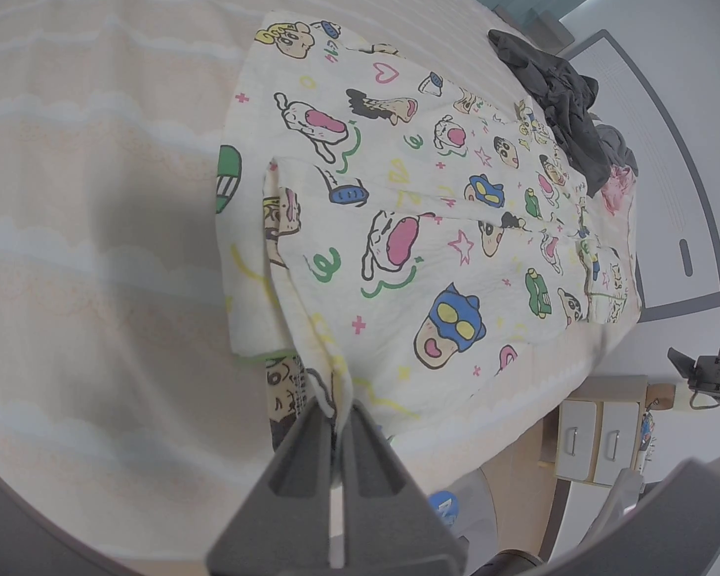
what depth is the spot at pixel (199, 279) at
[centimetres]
9.5 cm
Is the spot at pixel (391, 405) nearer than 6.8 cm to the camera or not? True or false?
false
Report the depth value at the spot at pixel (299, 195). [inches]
4.2 in
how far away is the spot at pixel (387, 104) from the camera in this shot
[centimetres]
16.6 cm
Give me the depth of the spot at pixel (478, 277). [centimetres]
15.7 cm
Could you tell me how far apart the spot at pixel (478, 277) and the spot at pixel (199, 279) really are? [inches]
6.1 in
